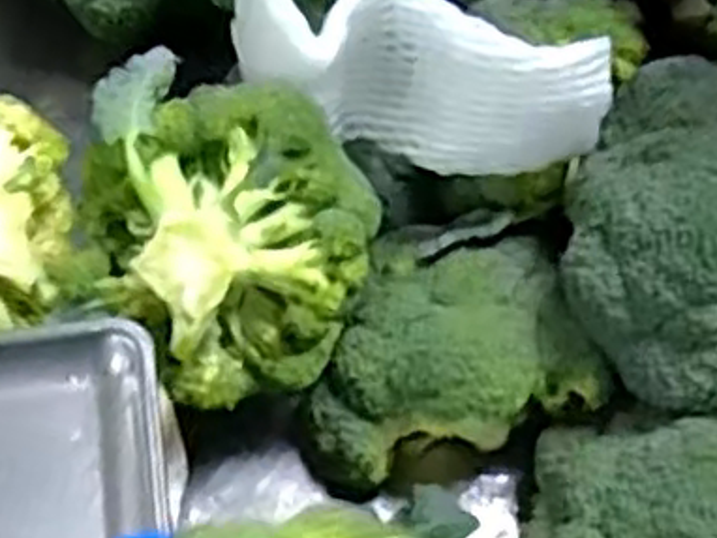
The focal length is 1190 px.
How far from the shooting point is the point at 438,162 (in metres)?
0.498

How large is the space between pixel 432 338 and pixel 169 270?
0.364 feet

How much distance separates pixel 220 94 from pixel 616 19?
0.173 metres

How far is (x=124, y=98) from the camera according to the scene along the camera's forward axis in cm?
48.5

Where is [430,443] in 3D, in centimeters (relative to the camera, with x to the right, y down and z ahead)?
(3.3, 8.0, 54.9)

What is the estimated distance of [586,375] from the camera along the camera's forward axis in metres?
0.501

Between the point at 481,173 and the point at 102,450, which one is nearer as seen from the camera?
the point at 102,450

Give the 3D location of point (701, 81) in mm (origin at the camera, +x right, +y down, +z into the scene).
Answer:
(133, -73, 464)

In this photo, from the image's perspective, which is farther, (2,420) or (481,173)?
(481,173)

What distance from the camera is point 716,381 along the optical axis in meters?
0.459

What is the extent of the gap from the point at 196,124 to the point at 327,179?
0.193ft

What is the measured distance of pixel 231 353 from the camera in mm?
508

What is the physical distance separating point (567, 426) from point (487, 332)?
0.207 ft

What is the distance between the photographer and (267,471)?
559 millimetres

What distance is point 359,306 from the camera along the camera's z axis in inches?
20.17

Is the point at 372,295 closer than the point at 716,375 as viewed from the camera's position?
No

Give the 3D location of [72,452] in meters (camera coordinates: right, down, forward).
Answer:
(-0.107, 0.069, 0.443)

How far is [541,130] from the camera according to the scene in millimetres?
475

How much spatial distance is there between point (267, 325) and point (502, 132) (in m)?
0.129

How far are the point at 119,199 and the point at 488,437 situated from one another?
0.196 meters

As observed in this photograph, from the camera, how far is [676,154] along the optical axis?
0.450m
